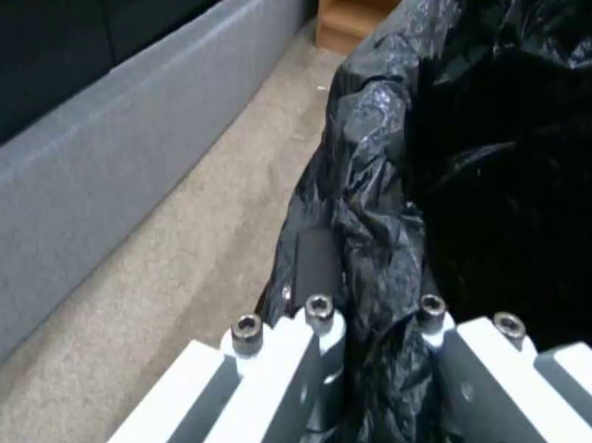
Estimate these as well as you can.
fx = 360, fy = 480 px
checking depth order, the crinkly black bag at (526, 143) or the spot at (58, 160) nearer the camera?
The nearer one is the crinkly black bag at (526, 143).
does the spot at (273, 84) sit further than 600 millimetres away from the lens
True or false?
true
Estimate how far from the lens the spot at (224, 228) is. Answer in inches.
Estimated at 24.6 inches.
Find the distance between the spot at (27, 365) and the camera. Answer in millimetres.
Somewhere near 460 millimetres.
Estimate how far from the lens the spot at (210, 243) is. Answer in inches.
About 23.7 inches.
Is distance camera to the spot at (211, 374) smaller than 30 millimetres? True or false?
false
